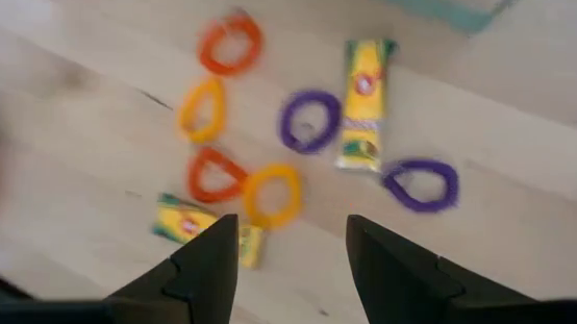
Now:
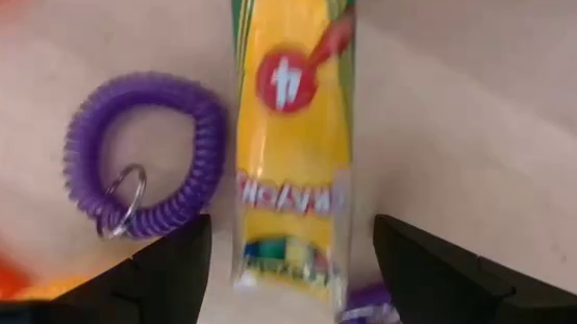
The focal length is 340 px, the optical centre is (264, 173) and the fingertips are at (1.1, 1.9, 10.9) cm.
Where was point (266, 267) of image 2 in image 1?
[350, 154]
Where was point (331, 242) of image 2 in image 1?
[377, 142]
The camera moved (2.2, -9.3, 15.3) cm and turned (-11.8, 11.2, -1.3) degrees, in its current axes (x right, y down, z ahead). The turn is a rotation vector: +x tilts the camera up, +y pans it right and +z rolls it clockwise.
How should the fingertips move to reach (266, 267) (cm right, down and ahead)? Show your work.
Match in image 1: (350, 154)
Lens distortion: small
Corrected for the turn = (350, 154) rotated by (11.8, -11.2, 1.3) degrees = (284, 85)
Disparity in y = 85 - 267 = -182 px
Pixels from centre = 85 - 173 = -88 px
Depth = (focal length · move down - pixels from centre · move ahead) / disparity = (340 · (-9.3) - (-88) · 15.3) / (-182) = (-3162 - (-1346.4)) / (-182) = -1815.6 / (-182) = 10.0 cm
Right of the camera = (x - centre x) · depth / focal length = (266 - 264) · 10.0 / 340 = 0.1 cm
Down from the camera = (y - centre y) · depth / focal length = (267 - 173) · 10.0 / 340 = 2.8 cm
Offset = (right, down, depth) - fingertips = (0.1, 2.8, 10.0) - (1.1, 1.9, 10.9) = (-1.0, 0.9, -0.9) cm
Between the fingers? yes
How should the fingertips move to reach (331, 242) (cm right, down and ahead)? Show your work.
Match in image 1: (377, 142)
Lens distortion: small
Corrected for the turn = (377, 142) rotated by (11.8, -11.2, 1.3) degrees = (311, 74)
Disparity in y = 74 - 242 = -168 px
Pixels from centre = 74 - 173 = -99 px
Depth = (focal length · move down - pixels from centre · move ahead) / disparity = (340 · (-9.3) - (-99) · 15.3) / (-168) = (-3162 - (-1514.7)) / (-168) = -1647.3 / (-168) = 9.8 cm
Right of the camera = (x - centre x) · depth / focal length = (331 - 264) · 9.8 / 340 = 1.9 cm
Down from the camera = (y - centre y) · depth / focal length = (242 - 173) · 9.8 / 340 = 2.0 cm
Offset = (right, down, depth) - fingertips = (1.9, 2.0, 9.8) - (1.1, 1.9, 10.9) = (0.8, 0.1, -1.1) cm
Between the fingers? yes
